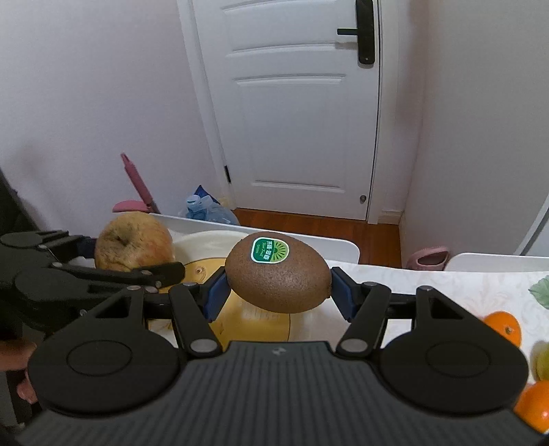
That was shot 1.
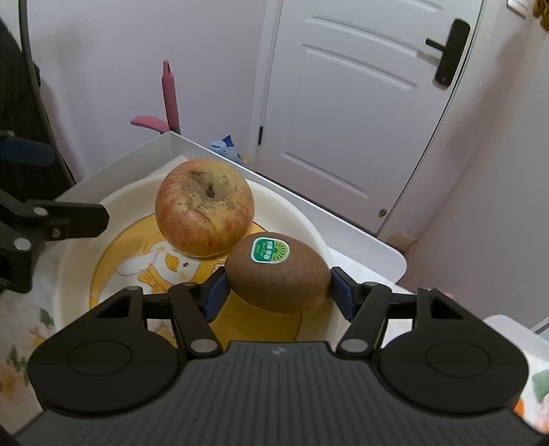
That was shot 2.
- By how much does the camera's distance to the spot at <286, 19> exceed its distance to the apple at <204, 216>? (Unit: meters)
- approximately 0.698m
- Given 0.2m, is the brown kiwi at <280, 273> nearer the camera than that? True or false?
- true
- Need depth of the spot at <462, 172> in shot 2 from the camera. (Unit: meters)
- approximately 0.838m
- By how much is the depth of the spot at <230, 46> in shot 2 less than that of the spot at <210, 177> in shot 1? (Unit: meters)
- 0.501m
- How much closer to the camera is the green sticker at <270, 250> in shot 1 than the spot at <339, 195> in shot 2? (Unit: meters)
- 1.142m
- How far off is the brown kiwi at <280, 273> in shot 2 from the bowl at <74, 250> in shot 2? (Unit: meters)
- approximately 0.154m
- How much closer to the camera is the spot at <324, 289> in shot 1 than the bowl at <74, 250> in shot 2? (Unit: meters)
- 0.020m
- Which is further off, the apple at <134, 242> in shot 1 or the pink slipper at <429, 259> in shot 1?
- the pink slipper
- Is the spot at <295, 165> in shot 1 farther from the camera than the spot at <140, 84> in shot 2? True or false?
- true
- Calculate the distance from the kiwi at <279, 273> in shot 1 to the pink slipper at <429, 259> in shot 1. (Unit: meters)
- approximately 0.629m
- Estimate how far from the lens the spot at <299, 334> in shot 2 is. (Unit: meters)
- approximately 0.156m
